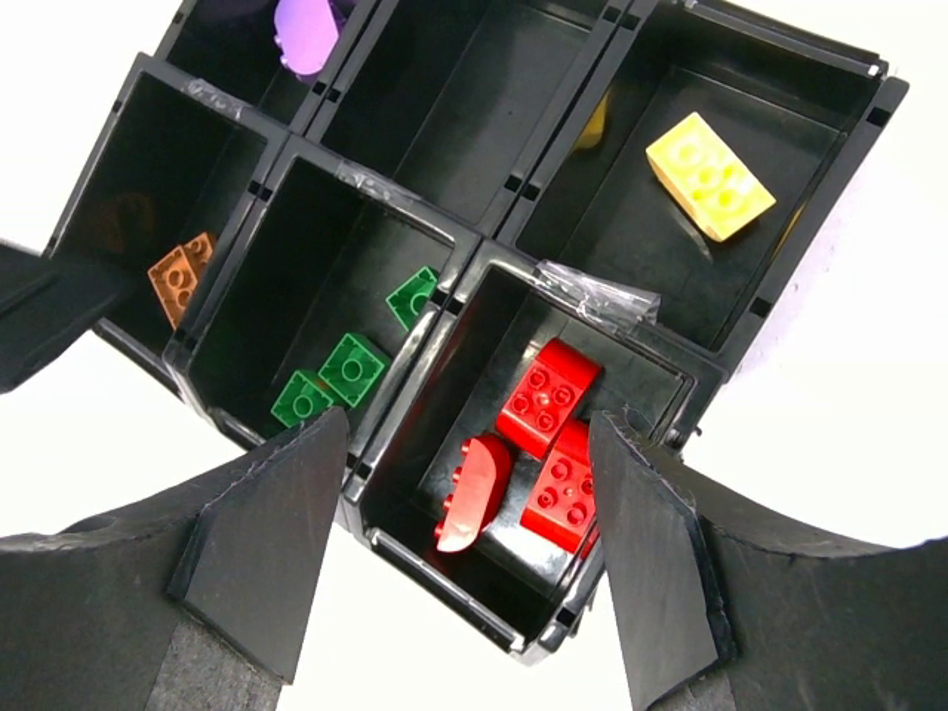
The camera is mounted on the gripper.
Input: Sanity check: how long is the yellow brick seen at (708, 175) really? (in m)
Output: 0.065 metres.
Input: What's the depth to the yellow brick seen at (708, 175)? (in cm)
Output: 29.8 centimetres.
